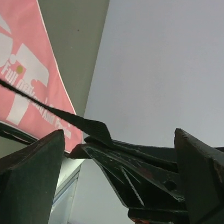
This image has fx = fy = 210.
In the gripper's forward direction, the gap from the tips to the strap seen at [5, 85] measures 0.109 meters.
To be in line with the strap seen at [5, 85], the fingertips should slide 0.142 meters to the left.
